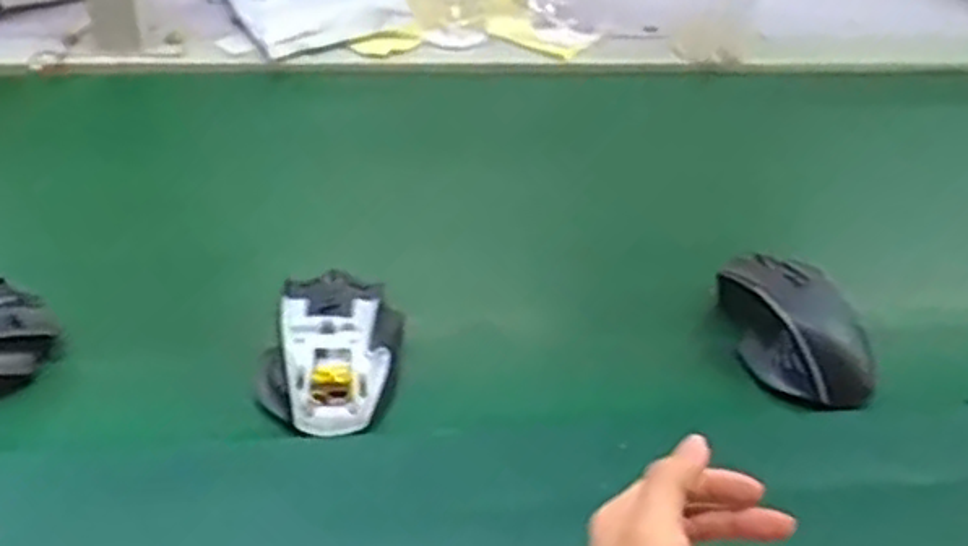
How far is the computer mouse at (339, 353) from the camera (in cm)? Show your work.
Edge pixels: (330, 270), (330, 437)
Physical span ≈ 9.3 cm
Span in the image = 437 - 270 = 167 px
Focal length ≈ 1000 px
Distance from the camera = focal length × physical span / span in the image = 1000 × 9.3 / 167 = 55.7 cm
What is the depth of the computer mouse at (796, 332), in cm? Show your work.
Edge pixels: (727, 260), (863, 406)
Physical span ≈ 11.9 cm
Span in the image = √((863 - 727)² + (406 - 260)²) = 200 px
Distance from the camera = focal length × physical span / span in the image = 1000 × 11.9 / 200 = 59.5 cm
